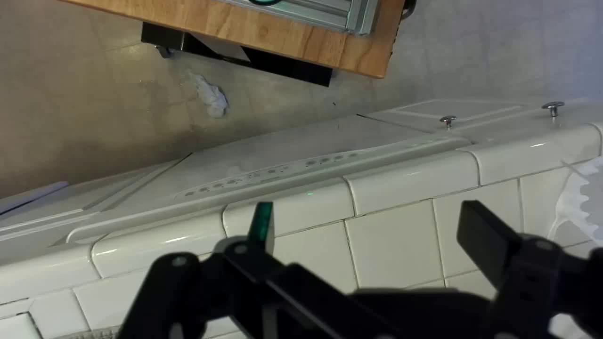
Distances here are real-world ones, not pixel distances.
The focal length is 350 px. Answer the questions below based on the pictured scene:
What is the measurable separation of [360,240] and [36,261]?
39.8cm

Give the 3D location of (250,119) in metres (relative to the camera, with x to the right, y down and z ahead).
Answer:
(-0.216, -0.211, 1.408)

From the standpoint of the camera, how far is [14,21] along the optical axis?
4.153ft

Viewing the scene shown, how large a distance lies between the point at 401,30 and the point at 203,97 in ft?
2.729

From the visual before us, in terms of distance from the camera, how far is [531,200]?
455 mm

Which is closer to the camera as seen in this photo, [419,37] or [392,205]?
[392,205]

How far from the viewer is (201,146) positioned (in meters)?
1.407

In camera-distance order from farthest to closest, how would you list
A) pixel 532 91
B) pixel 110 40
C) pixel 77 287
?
pixel 532 91 > pixel 110 40 > pixel 77 287

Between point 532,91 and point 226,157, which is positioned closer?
point 226,157

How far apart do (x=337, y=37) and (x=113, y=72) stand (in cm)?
109.8

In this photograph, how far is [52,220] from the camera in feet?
2.062

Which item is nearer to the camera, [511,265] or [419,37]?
[511,265]

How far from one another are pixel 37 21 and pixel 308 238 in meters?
1.439

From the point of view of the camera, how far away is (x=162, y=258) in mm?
108

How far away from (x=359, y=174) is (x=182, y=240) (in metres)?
0.235

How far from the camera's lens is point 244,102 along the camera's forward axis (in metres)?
1.392

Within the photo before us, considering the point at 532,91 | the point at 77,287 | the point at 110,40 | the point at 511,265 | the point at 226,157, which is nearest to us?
the point at 511,265

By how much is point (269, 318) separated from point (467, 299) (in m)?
0.054

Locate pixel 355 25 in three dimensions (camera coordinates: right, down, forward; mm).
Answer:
(82, -232, 546)

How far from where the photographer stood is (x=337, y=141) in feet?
2.521

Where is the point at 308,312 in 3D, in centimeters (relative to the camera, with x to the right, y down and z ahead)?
(0.1, 3.3, 8.0)

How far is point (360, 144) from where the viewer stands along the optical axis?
63.8 cm

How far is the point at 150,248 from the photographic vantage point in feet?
1.360
